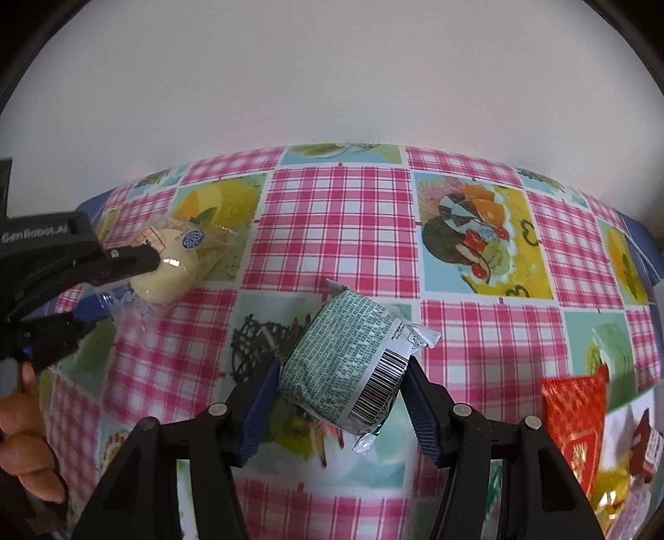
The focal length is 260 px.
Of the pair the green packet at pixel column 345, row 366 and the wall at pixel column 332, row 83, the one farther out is the wall.
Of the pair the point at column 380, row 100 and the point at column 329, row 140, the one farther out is the point at column 329, row 140.
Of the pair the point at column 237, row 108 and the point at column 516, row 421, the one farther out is the point at column 237, row 108.
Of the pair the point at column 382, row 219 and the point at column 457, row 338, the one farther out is the point at column 382, row 219.
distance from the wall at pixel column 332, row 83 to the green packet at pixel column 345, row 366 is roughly 23.9 centimeters
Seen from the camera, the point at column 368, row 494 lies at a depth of 10.8 centimeters.
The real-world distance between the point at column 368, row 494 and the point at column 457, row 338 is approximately 10.9 centimeters.
